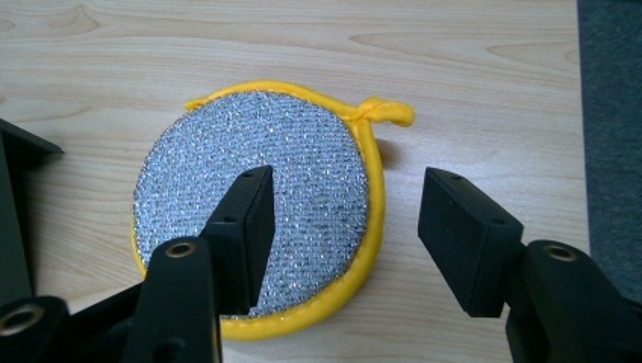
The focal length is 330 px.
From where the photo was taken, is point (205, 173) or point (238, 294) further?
point (205, 173)

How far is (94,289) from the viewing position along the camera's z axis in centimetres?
16.8

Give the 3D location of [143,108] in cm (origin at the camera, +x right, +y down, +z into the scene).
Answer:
(-10.7, -4.4, 19.7)

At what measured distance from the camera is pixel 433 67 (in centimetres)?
18.1

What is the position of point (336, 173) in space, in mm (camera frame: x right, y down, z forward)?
(7, -3, 139)

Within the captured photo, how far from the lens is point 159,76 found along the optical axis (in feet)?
0.665

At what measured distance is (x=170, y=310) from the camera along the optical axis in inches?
2.08

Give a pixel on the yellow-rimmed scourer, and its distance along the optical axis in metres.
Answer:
(314, 204), 0.137 metres

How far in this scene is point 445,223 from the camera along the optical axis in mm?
89

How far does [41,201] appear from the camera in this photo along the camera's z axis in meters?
0.187

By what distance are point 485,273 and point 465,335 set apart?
85mm

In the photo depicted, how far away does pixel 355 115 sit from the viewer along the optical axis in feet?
0.493

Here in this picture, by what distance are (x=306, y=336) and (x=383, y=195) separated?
0.240 ft

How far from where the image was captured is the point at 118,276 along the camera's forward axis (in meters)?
0.168

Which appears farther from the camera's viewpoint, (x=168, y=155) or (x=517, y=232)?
(x=168, y=155)

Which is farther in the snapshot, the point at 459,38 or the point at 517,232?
the point at 459,38

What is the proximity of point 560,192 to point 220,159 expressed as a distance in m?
0.159

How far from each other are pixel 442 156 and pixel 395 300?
0.242 feet
